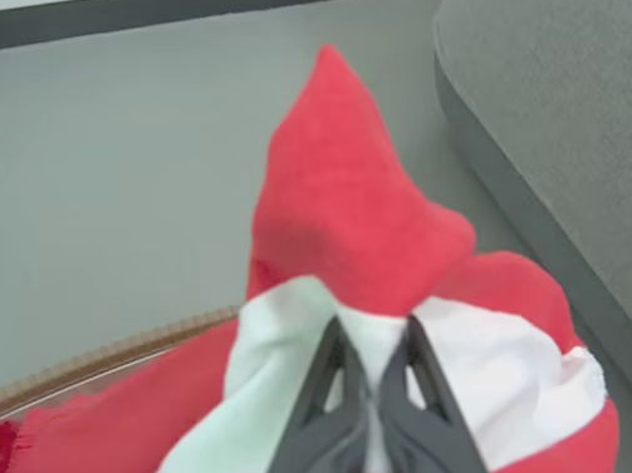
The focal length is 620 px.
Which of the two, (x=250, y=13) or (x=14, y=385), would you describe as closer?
(x=14, y=385)

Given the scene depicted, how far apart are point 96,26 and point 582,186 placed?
48.8cm

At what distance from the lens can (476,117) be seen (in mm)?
508

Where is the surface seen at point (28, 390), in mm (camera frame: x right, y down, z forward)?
(-131, 71, 285)

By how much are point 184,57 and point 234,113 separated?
0.088m

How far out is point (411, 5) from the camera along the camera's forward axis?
769 mm

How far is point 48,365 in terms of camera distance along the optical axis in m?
0.450

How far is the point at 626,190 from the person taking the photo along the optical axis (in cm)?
39.3

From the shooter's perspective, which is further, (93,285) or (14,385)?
(93,285)

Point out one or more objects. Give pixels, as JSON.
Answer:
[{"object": "clothing", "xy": [342, 205]}]

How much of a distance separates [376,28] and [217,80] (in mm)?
212

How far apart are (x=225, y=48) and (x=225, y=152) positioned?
0.143 metres

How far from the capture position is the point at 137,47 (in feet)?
2.117

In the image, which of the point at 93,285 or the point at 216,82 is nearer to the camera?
the point at 93,285

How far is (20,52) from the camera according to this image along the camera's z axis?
24.17 inches

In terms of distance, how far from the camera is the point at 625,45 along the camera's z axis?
370 mm

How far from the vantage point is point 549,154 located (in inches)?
17.55

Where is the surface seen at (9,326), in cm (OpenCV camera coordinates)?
(-22.4, 6.7, 46.2)
